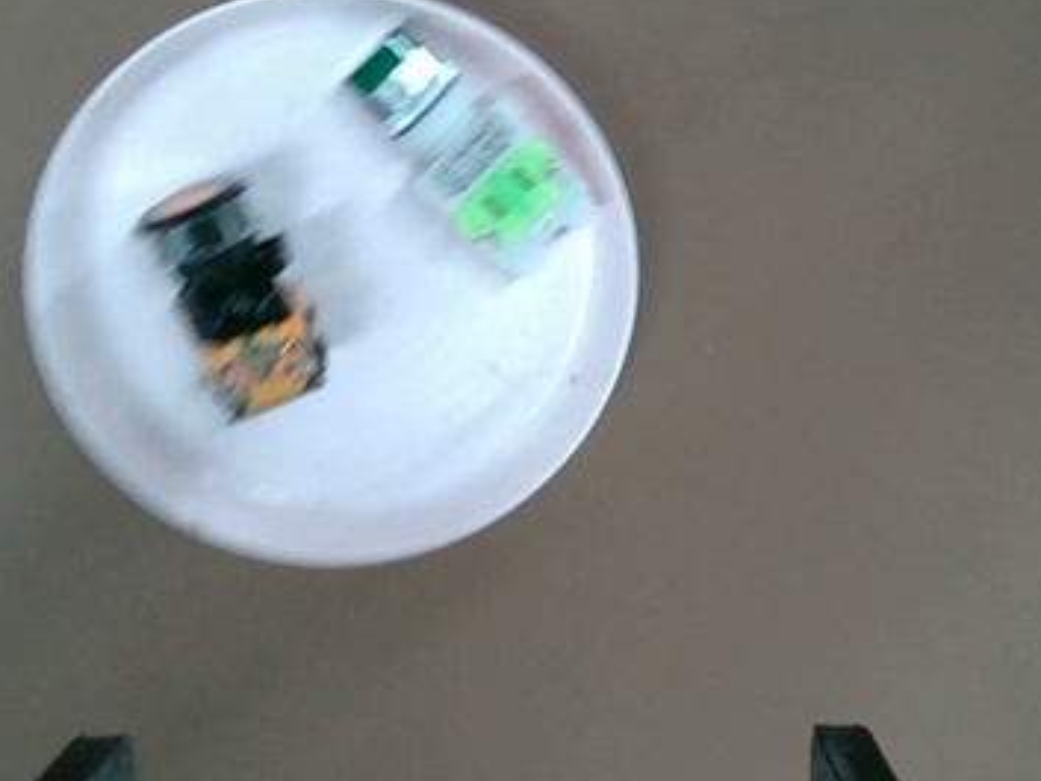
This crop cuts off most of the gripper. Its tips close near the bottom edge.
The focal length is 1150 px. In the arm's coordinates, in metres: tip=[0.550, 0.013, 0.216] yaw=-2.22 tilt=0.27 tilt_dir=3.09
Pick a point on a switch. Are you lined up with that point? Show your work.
Switch: at (237, 310)
Going straight down, the gripper lands at: (411, 308)
Error right in the image: about -0.052 m
Error up in the image: about 0.011 m
Image right, in the arm's axes = (cos(yaw), sin(yaw)) = (cos(-2.22), sin(-2.22)) = (-0.605, -0.797)
Image up, in the arm's axes = (-sin(yaw), cos(yaw)) = (0.797, -0.605)
Move = error right * image right + error up * image up = -0.052 * (-0.605, -0.797) + 0.011 * (0.797, -0.605) = (0.040, 0.035) m
Goal = tip + move = (0.550, 0.013) + (0.040, 0.035) = (0.590, 0.048) m
Length of the move = sqrt(0.040^2 + 0.035^2) = 0.053 m
Lined up (within 0.02 m)? 0.053 >= 0.02, so no
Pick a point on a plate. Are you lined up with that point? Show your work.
Plate: at (408, 417)
Going straight down, the gripper lands at: (411, 308)
Error right in the image: about -0.004 m
Error up in the image: about -0.038 m
Image right, in the arm's axes = (cos(yaw), sin(yaw)) = (cos(-2.22), sin(-2.22)) = (-0.605, -0.797)
Image up, in the arm's axes = (-sin(yaw), cos(yaw)) = (0.797, -0.605)
Move = error right * image right + error up * image up = -0.004 * (-0.605, -0.797) + (-0.038) * (0.797, -0.605) = (-0.028, 0.026) m
Goal = tip + move = (0.550, 0.013) + (-0.028, 0.026) = (0.522, 0.039) m
Length of the move = sqrt((-0.028)^2 + 0.026^2) = 0.038 m
Lined up (within 0.02 m)? 0.038 >= 0.02, so no
